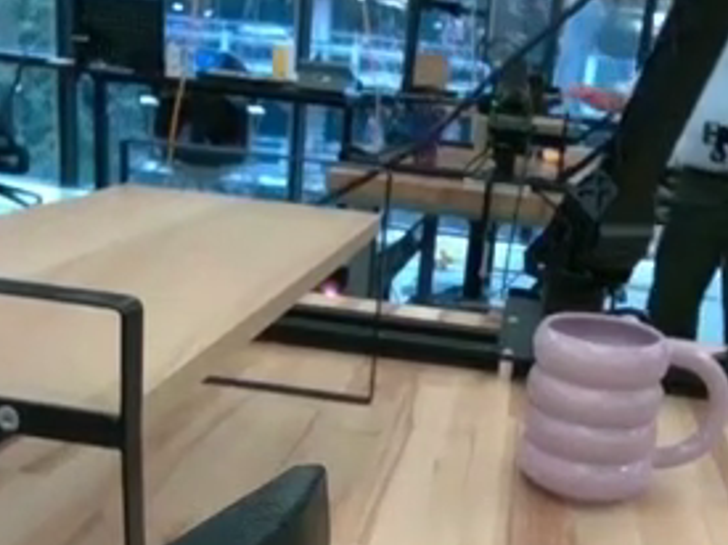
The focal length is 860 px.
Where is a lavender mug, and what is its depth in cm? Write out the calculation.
Pixel: (591, 456)
Edge pixels: (616, 500), (637, 321)
Apparent span = √((637 − 616)² + (500 − 321)²) = 180 px
True span ≈ 11.7 cm
Distance = focal length × true span / apparent span = 860 × 11.7 / 180 = 55.9 cm
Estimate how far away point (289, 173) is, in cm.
352.2
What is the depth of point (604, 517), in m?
0.533
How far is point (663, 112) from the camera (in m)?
0.657
